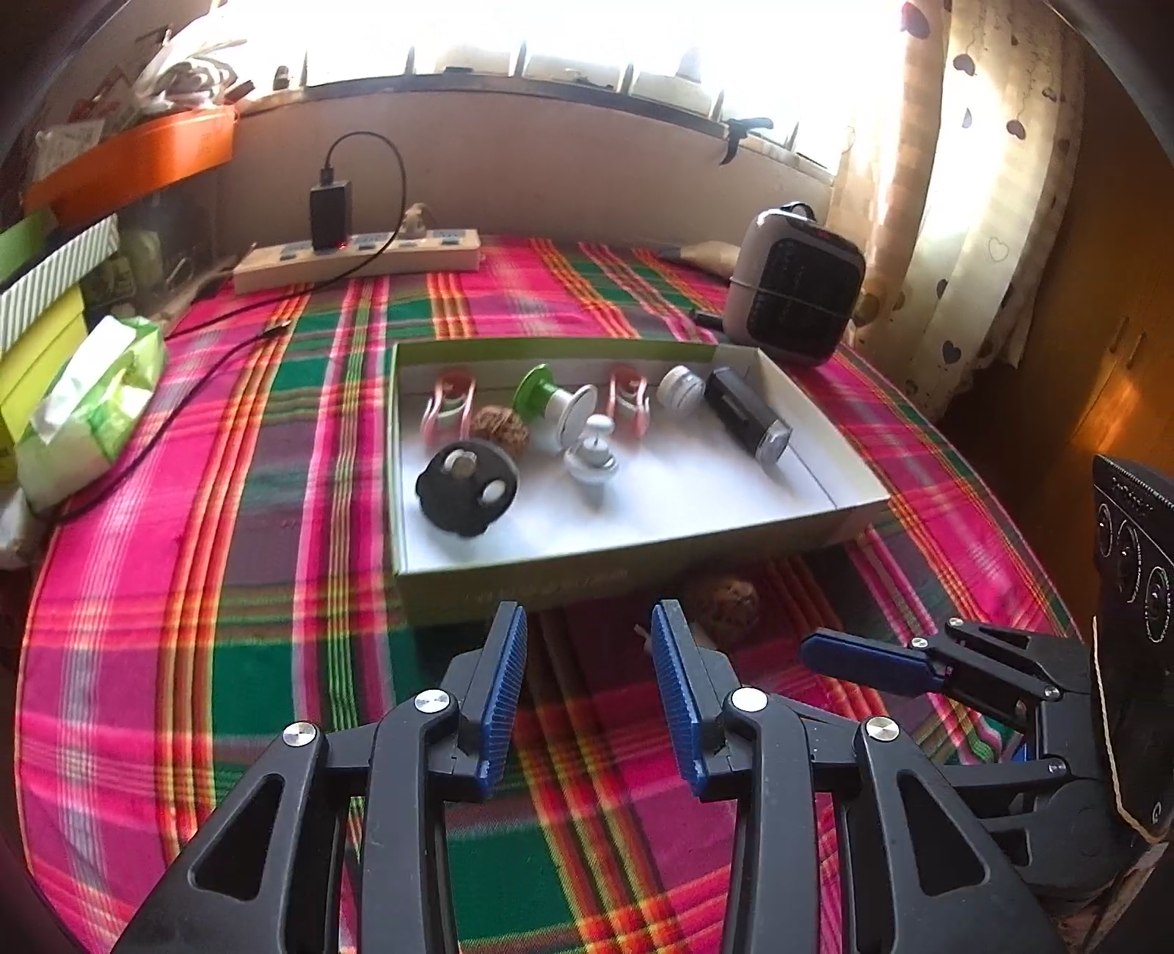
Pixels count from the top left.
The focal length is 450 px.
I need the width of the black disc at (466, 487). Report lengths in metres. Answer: 0.042 m
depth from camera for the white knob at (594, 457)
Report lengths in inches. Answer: 8.1 in
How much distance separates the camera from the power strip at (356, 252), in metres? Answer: 0.337 m
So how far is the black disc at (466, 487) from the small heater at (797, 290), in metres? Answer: 0.315 m
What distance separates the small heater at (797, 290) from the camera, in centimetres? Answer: 31.9 cm
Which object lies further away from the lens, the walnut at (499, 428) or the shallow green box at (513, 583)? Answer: the walnut
